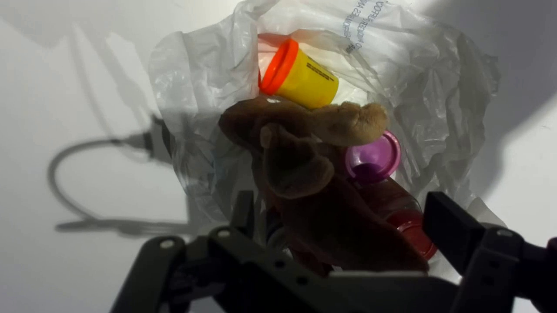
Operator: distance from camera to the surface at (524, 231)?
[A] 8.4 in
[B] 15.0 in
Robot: [B] 15.0 in
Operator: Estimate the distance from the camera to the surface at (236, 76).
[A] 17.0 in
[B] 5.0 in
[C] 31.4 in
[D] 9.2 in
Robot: [D] 9.2 in
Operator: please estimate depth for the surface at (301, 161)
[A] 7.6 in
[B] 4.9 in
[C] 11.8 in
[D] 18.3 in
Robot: [A] 7.6 in
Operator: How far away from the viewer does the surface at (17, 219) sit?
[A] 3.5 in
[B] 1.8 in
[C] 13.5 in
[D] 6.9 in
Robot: [C] 13.5 in
